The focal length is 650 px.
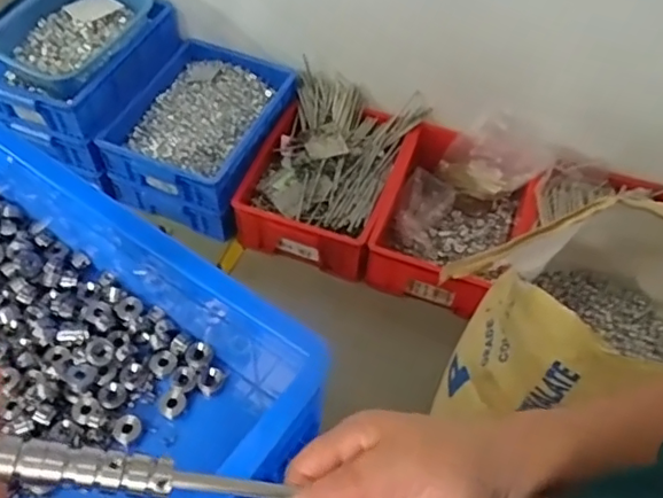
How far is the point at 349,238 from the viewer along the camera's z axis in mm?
1354

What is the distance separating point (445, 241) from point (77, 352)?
1131 millimetres

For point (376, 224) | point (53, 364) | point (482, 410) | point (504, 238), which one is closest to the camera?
point (53, 364)

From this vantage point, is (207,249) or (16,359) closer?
(16,359)

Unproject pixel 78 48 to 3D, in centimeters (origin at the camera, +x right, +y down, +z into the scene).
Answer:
(-58.9, -46.6, 151.6)

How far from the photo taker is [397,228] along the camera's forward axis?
1536mm

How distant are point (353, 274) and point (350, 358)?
23.3 centimetres

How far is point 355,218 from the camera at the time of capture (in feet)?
4.611

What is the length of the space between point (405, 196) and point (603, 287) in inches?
26.24

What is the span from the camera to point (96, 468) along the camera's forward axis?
0.290 meters

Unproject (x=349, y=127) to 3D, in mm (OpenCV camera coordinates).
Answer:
(46, -310, 1668)

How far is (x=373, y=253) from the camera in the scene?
4.481 feet

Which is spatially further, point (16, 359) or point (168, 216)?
point (168, 216)

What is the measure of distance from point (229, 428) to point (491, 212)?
3.867ft

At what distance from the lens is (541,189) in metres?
1.392

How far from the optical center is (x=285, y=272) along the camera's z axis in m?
1.526

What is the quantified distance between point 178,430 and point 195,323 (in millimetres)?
79

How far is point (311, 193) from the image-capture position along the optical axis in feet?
4.752

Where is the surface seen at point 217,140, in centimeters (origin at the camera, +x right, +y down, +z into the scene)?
(-26.5, -25.1, 150.9)

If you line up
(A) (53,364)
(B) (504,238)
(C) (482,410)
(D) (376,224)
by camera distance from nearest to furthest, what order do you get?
(A) (53,364) → (C) (482,410) → (D) (376,224) → (B) (504,238)

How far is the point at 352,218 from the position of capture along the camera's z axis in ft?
4.612

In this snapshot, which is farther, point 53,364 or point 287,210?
point 287,210

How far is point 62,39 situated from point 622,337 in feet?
4.440
